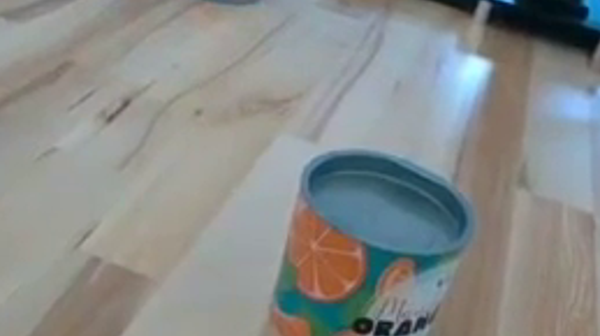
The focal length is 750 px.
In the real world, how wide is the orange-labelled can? 59 millimeters
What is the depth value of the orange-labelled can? 251 millimeters
